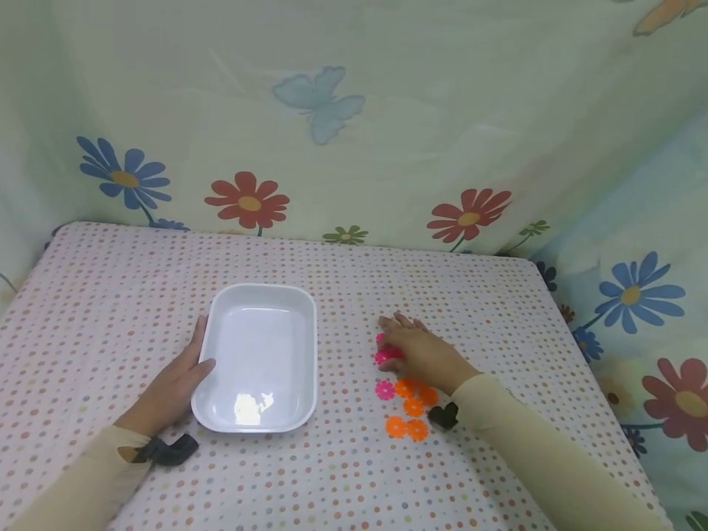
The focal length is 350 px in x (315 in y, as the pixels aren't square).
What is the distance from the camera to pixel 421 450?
51.9cm

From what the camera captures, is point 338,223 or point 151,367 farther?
point 338,223

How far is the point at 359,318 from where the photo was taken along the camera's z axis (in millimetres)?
650

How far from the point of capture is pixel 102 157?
53.5cm

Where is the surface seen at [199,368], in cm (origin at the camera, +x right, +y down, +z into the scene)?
(-20.8, 15.3, 45.8)

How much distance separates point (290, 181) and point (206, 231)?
23.8 cm

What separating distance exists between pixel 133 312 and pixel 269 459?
0.339m

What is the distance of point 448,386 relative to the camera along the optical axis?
501 millimetres

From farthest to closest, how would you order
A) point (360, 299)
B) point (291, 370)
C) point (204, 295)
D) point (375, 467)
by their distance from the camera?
point (360, 299)
point (204, 295)
point (291, 370)
point (375, 467)

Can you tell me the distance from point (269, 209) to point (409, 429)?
0.478m

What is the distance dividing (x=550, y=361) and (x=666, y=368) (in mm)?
170

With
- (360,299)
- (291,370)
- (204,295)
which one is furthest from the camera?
(360,299)

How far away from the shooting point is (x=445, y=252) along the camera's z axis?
31.84 inches

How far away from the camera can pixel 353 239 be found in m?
0.762

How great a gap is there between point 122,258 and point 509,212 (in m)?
0.764

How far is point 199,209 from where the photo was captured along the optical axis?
2.122 feet

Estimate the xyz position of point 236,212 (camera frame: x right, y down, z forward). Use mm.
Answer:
(-228, -114, 665)

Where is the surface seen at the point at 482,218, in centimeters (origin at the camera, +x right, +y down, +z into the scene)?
(25.5, -10.4, 71.9)

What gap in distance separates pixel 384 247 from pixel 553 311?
377 millimetres

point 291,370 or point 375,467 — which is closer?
point 375,467

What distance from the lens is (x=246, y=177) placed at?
585 millimetres

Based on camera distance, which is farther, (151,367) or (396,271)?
(396,271)

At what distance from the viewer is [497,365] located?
0.644 m
